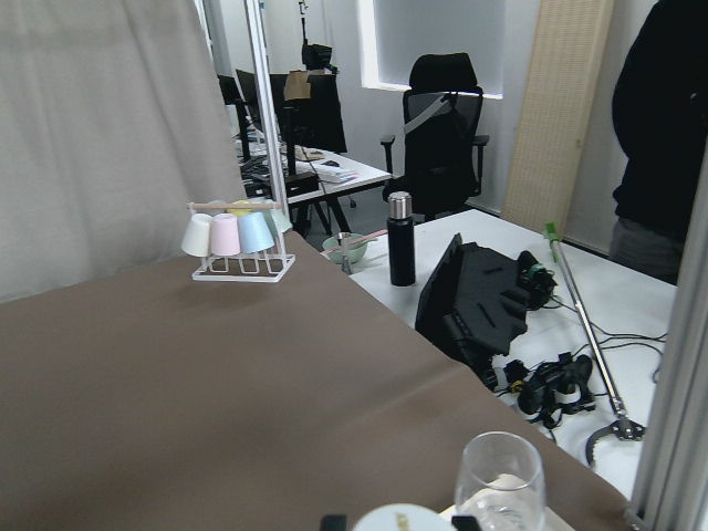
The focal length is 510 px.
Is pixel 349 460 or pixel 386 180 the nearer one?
pixel 349 460

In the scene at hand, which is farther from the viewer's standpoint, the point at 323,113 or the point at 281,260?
the point at 323,113

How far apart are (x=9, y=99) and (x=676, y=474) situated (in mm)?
1938

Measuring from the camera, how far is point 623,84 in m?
1.261

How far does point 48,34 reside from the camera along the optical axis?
1.610 metres

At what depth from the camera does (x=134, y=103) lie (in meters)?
1.773

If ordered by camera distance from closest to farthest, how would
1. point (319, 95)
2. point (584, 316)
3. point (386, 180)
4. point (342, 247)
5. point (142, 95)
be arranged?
1. point (584, 316)
2. point (342, 247)
3. point (142, 95)
4. point (319, 95)
5. point (386, 180)

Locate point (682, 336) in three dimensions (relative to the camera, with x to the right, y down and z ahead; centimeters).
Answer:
(29.3, 6.6, 45.8)

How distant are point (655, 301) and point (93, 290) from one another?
1355mm

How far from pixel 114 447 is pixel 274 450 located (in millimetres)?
249

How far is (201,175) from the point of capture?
1960 mm

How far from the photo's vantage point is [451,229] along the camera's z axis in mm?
1686

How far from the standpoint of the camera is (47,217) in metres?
1.757

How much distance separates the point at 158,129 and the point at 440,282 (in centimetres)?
128.6

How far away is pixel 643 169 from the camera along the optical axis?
1292 mm

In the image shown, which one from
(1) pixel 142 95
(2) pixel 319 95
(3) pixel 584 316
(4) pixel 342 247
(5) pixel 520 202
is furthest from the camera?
(5) pixel 520 202

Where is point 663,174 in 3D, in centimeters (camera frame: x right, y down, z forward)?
(75.2, -21.9, 124.8)

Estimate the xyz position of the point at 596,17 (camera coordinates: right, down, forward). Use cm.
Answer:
(113.0, -115.6, 238.7)

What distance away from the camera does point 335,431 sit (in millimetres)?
755

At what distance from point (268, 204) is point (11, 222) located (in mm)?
1051

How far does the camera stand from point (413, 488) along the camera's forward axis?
654mm

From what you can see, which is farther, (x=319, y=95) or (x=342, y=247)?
(x=319, y=95)

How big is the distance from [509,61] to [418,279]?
2261 millimetres
